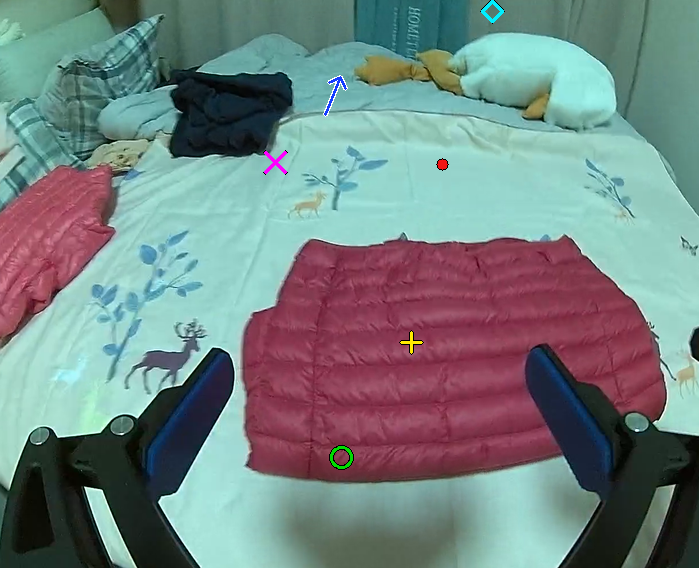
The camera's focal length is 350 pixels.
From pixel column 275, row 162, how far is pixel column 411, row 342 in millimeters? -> I get 549 millimeters.
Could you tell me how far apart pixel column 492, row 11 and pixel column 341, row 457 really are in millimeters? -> Roughly 1529 millimeters.
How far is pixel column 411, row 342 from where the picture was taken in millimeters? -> The depth is 300 millimeters.
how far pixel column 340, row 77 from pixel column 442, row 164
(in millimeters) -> Roughly 534 millimeters.
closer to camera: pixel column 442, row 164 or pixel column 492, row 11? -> Pixel column 442, row 164, I think.
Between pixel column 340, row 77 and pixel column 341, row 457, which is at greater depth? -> Pixel column 340, row 77 sits farther back.
